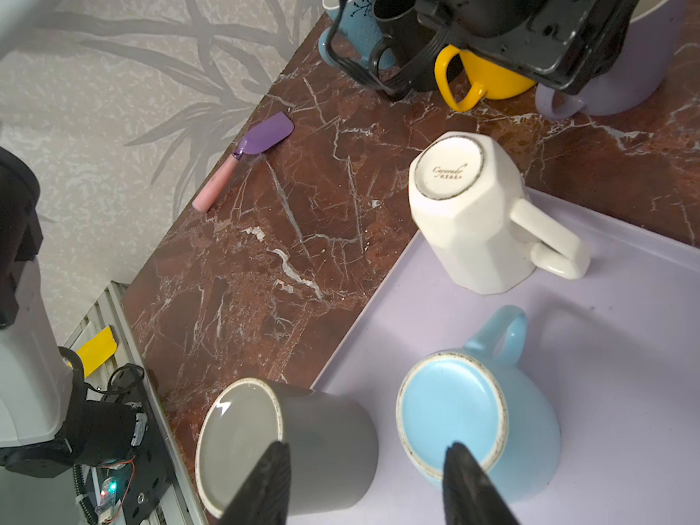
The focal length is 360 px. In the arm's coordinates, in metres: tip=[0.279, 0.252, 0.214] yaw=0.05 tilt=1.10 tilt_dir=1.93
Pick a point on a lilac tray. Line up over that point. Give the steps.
Lilac tray: pixel (697, 372)
Going straight down, the gripper lands at: (513, 475)
Gap right in the image ≈ 0.117 m
Gap up in the image ≈ 0.048 m
Image right, in the arm's axes = (cos(yaw), sin(yaw)) = (cos(0.05), sin(0.05)) = (0.999, 0.050)
Image up, in the arm's axes = (-sin(yaw), cos(yaw)) = (-0.050, 0.999)
Move = gap right · image right + gap up · image up = 0.117 · (0.999, 0.050) + 0.048 · (-0.050, 0.999) = (0.114, 0.054) m
Goal = tip + move = (0.279, 0.252) + (0.114, 0.054) = (0.393, 0.306) m
Length of the move = √(0.114² + 0.054²) = 0.126 m
Lined up before moving (within 0.02 m)? 0.126 ≥ 0.02, so no
